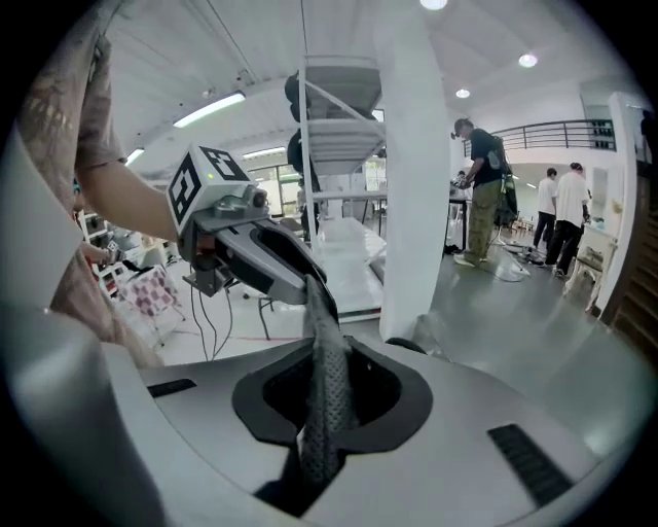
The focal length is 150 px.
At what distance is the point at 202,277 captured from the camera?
14.7 cm

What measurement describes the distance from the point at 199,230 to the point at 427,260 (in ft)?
2.39

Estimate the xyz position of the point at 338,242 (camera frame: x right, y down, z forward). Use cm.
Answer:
(3.6, -12.6, 103.4)

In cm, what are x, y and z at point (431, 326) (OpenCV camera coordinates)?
(54.7, 36.8, 74.8)

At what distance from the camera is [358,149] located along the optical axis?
1068 millimetres

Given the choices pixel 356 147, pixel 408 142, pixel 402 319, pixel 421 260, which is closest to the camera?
pixel 408 142

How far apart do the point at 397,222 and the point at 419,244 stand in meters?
0.14

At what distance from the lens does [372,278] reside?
1.37 meters

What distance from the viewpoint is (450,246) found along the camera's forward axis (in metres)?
1.68

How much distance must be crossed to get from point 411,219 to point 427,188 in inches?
5.27

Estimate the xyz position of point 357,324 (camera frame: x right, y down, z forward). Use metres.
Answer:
(0.184, 0.493, 1.145)

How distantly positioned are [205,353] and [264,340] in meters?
0.49

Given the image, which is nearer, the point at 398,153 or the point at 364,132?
the point at 398,153

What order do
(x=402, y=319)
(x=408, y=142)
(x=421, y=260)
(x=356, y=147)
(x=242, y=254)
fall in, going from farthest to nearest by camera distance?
(x=356, y=147), (x=402, y=319), (x=421, y=260), (x=408, y=142), (x=242, y=254)

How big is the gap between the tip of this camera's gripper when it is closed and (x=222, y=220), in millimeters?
135

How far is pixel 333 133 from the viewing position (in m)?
0.77

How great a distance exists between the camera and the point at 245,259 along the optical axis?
0.395 feet

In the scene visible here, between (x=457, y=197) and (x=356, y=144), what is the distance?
52.11 inches

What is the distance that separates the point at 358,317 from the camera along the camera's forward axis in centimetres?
107.0

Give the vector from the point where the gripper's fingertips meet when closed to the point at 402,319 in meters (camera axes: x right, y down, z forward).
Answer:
(0.385, 0.267, 0.674)

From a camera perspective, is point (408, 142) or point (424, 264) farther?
point (424, 264)

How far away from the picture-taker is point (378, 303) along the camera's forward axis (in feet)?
3.57

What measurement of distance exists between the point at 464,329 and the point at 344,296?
31.99 inches

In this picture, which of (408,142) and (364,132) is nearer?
(408,142)

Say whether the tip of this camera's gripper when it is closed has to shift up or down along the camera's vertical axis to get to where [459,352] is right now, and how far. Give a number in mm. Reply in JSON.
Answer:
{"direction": "down", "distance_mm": 379}

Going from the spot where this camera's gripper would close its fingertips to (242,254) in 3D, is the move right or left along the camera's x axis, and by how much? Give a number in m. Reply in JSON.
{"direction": "left", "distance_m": 0.070}

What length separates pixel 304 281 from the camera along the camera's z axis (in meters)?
0.13
